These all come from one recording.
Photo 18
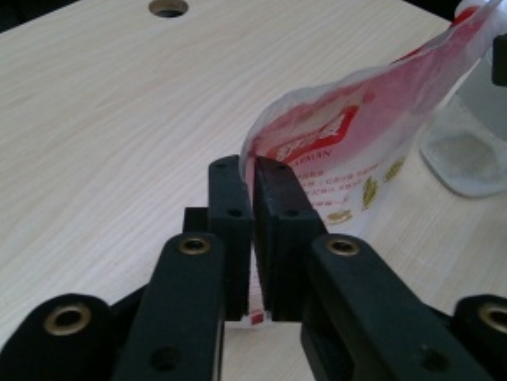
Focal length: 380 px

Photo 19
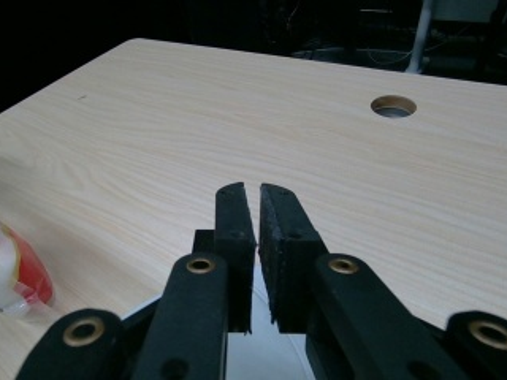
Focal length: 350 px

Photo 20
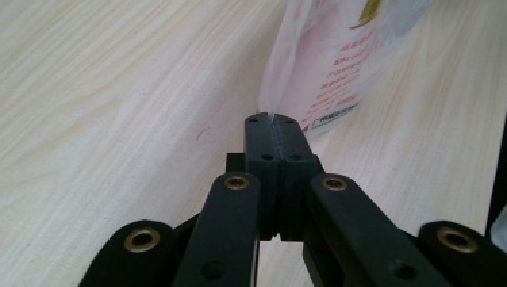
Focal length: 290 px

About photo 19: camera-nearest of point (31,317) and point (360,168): point (31,317)
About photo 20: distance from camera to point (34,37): 205 mm
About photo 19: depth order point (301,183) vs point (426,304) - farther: point (301,183)
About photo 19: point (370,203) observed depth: 320 mm
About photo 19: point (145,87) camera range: 529 mm
